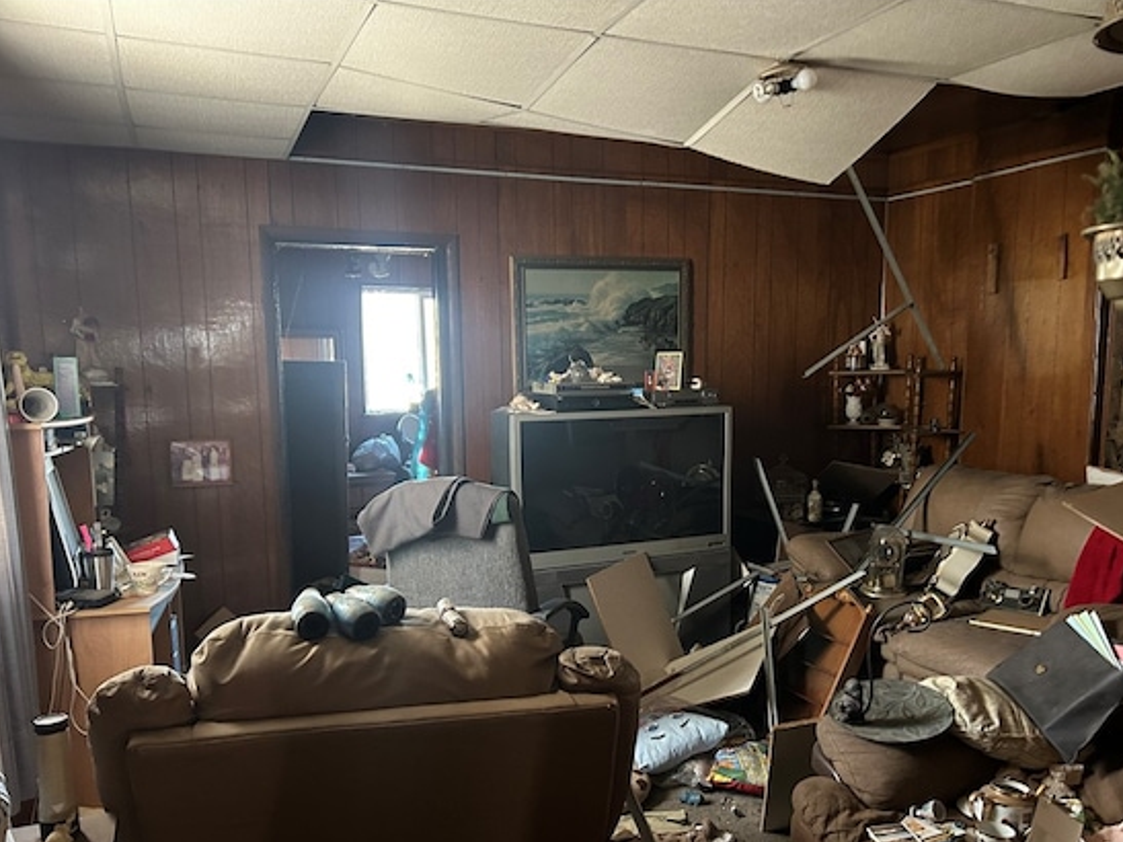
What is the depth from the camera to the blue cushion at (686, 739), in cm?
345.1
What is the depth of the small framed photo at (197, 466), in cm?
406.2
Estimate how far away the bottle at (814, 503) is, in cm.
477.0
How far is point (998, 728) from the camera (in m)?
2.393
